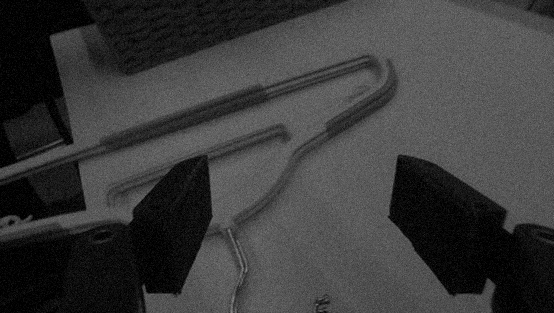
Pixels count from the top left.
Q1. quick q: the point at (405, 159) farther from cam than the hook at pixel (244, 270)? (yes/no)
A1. no

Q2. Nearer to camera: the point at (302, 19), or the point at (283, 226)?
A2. the point at (283, 226)

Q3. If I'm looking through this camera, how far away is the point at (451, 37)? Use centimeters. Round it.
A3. 33 centimeters

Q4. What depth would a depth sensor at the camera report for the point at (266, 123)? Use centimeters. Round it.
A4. 24 centimeters

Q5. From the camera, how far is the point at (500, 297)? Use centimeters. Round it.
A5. 7 centimeters

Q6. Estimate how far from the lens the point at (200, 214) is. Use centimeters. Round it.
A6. 9 centimeters

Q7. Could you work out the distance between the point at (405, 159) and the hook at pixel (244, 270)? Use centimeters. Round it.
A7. 12 centimeters

